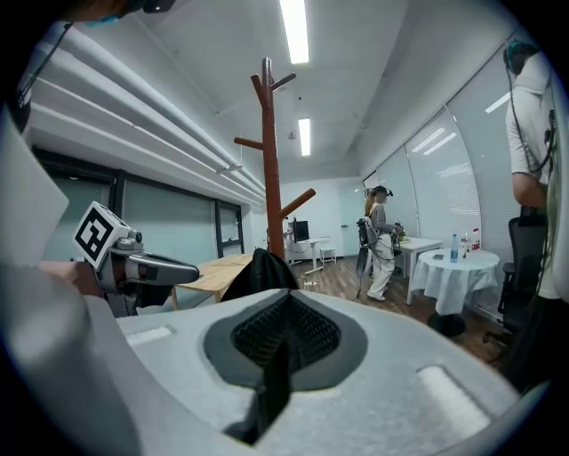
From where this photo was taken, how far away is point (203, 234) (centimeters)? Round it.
219
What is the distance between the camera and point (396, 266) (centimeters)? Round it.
227
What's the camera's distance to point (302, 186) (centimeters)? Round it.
424
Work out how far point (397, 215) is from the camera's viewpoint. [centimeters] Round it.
231
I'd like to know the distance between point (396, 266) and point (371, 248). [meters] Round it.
1.38
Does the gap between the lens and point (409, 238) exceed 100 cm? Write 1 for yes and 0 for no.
1
